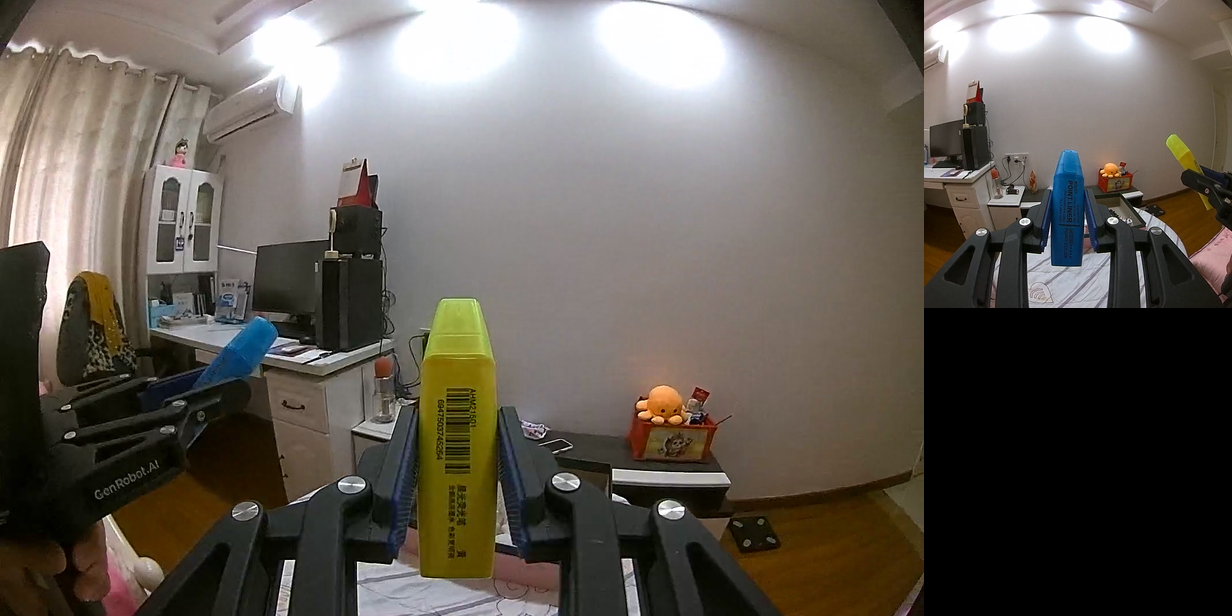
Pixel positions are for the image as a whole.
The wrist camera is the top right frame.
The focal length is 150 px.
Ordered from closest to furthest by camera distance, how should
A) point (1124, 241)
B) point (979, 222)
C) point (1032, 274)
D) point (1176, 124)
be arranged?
point (1124, 241), point (1032, 274), point (979, 222), point (1176, 124)

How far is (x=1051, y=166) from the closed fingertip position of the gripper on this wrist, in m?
1.37

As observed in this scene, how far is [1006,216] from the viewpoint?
3.520 ft

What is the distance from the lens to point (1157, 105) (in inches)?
63.84

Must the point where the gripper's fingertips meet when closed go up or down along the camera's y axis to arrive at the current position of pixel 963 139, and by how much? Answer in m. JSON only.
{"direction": "up", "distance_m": 0.161}

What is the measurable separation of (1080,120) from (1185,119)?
1684 millimetres

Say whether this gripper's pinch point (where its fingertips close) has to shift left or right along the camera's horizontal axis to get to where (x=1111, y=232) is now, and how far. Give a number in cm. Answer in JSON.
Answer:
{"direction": "right", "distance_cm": 3.1}

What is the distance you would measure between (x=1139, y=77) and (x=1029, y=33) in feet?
4.57

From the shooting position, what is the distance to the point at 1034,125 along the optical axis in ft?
4.49

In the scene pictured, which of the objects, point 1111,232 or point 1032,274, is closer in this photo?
point 1111,232

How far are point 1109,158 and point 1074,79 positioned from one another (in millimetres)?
928

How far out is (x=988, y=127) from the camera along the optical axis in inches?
49.76

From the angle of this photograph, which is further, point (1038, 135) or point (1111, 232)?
point (1038, 135)

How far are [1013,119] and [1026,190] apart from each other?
0.74 metres

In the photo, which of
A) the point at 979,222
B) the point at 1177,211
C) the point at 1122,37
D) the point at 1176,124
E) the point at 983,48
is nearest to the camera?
the point at 979,222

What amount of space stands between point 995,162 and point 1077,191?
4.883 ft

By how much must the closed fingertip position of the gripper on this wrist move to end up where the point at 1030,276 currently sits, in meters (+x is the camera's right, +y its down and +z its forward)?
(-0.096, 0.257, 0.112)

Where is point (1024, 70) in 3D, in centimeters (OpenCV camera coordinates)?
(-52.5, -86.0, 124.2)

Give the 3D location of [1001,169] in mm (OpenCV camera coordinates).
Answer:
(-795, 155, 1358)

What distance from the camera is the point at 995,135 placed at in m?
1.30

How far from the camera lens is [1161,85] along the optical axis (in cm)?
159.0

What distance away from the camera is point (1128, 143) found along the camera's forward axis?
1615mm

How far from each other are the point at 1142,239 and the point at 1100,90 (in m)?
1.56

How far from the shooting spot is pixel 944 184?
761 millimetres

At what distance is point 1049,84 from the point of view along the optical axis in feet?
4.34

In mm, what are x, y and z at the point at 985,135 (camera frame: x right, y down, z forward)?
(-864, -176, 1160)

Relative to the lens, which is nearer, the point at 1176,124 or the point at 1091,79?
the point at 1091,79
